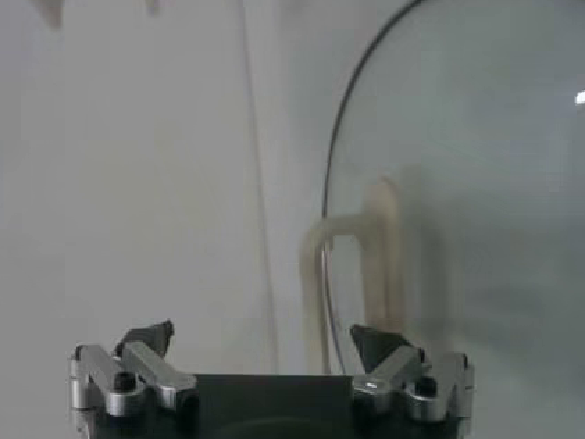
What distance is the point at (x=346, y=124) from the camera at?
About 33.3 cm
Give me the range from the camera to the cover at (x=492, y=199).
About 21.3 cm
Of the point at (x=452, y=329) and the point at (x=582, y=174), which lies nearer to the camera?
The point at (x=582, y=174)
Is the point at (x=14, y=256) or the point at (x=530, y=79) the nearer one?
The point at (x=530, y=79)
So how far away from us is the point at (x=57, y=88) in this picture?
About 53.3 cm
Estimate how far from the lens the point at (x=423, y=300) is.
About 28.1 cm
